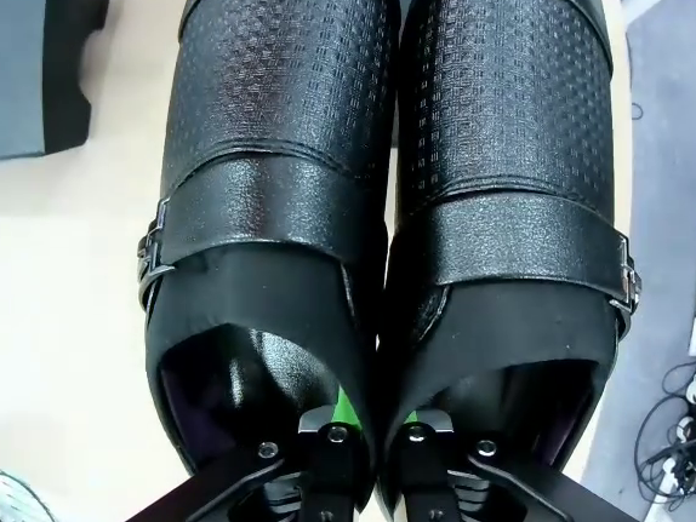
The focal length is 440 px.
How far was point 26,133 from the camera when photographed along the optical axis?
28.7cm

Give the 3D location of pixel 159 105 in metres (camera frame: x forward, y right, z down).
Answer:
(0.342, -0.164, -0.134)

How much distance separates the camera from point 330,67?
11.8cm

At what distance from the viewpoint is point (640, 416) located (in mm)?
1186

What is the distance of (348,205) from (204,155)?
0.042 metres

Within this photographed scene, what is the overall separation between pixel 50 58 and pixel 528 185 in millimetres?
369

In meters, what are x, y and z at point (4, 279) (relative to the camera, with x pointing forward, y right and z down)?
(0.373, -0.372, 0.019)

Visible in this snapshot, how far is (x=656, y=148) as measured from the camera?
3.600 ft

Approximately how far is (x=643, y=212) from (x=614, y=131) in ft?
3.411

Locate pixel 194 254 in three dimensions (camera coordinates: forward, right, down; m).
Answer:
(0.107, -0.039, -0.002)

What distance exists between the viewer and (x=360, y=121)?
0.123 metres

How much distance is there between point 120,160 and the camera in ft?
1.146

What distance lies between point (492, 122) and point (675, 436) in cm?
169.1

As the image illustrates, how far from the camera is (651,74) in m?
1.072

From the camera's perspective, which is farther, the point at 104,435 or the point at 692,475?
the point at 692,475

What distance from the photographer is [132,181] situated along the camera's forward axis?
13.77 inches

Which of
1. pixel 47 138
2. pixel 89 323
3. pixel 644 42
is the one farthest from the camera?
pixel 644 42

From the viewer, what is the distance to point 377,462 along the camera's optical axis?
0.368 ft

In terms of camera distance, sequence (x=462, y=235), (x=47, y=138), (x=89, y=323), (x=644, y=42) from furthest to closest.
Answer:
(x=644, y=42)
(x=89, y=323)
(x=47, y=138)
(x=462, y=235)

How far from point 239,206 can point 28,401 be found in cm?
46.4

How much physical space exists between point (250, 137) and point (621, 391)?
1477mm

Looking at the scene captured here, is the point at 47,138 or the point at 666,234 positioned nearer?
the point at 47,138
